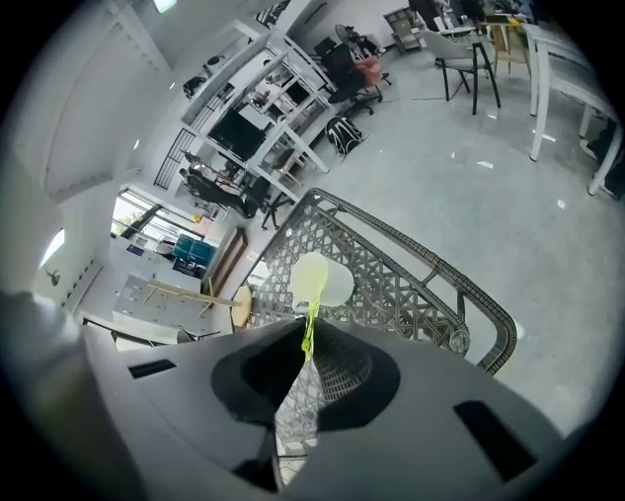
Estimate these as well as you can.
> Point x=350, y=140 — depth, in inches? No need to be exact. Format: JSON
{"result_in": 55}
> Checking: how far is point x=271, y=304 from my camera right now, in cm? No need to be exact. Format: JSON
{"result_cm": 44}
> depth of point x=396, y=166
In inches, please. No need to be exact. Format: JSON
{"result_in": 41}
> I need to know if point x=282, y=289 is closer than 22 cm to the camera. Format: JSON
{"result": false}
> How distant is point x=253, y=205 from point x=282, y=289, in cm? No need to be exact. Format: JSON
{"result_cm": 155}
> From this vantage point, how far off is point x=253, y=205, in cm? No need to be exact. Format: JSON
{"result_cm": 168}
